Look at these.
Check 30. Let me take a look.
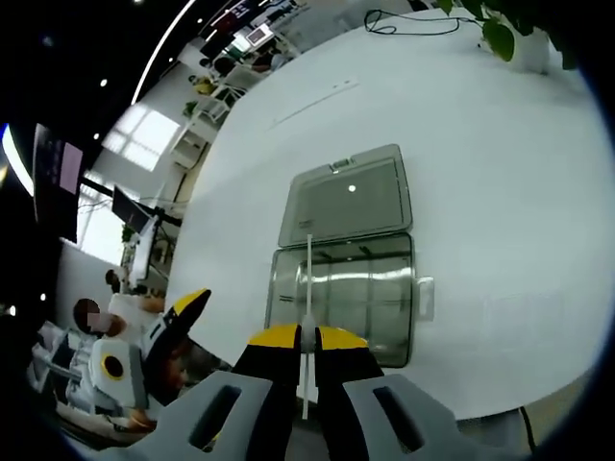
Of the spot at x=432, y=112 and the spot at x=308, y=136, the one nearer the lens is the spot at x=432, y=112.
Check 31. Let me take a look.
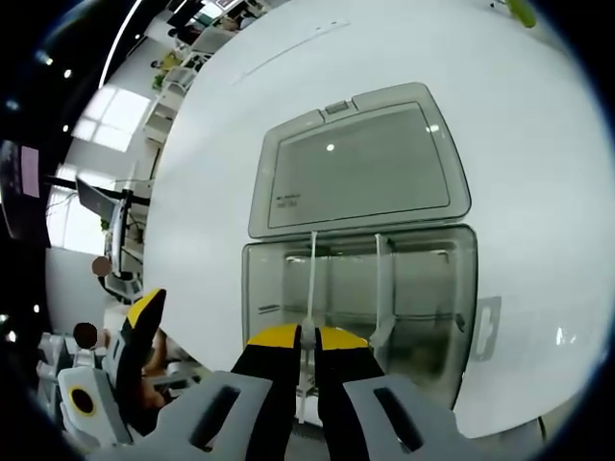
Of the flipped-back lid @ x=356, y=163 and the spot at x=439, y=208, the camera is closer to the spot at x=439, y=208.
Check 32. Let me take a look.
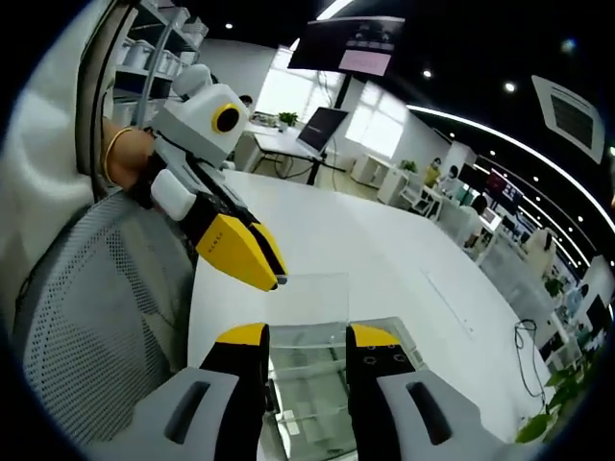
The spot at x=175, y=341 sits 21.7cm from the camera.
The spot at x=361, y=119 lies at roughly 435.8cm from the camera.
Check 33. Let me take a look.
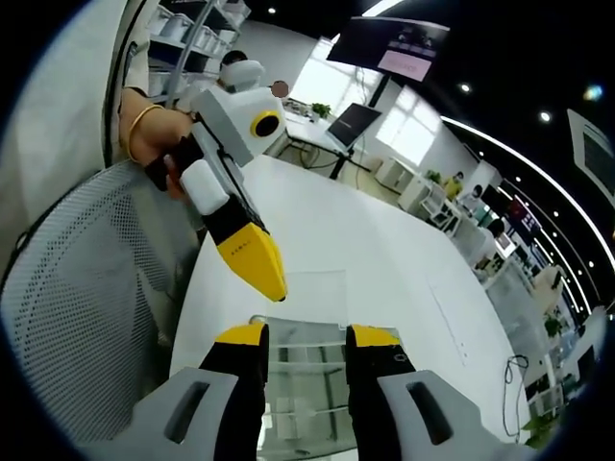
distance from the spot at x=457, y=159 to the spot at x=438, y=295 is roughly 620.2cm
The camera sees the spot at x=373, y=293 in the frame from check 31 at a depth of 14.4cm.
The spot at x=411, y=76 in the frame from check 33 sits 50.5cm from the camera.
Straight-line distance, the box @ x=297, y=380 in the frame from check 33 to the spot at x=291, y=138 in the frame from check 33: 74.1cm.
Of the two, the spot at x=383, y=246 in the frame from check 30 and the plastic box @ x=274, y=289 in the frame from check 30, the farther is the plastic box @ x=274, y=289 in the frame from check 30.
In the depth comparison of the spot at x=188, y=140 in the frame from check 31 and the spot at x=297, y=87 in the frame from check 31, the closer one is the spot at x=297, y=87 in the frame from check 31.
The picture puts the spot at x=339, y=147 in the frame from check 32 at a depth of 465.9cm.
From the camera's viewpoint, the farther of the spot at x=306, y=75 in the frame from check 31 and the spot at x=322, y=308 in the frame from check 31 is the spot at x=306, y=75 in the frame from check 31.
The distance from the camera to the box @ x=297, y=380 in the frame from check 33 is 19.8cm.
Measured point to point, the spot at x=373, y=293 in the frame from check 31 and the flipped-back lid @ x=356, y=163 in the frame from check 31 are 9.8cm apart.
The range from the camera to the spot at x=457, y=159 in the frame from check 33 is 451.9cm.
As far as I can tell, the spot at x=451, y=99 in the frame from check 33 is 297.6cm from the camera.
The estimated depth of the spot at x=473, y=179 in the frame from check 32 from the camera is 261.8cm.
